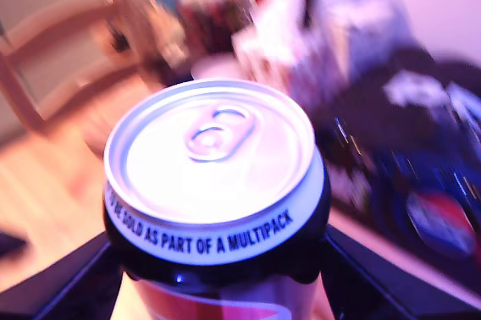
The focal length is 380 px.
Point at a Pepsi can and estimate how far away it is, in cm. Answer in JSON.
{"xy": [218, 189], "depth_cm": 8.4}
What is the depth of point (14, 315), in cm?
7.0
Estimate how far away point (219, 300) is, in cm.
8.4
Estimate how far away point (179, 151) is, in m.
0.095
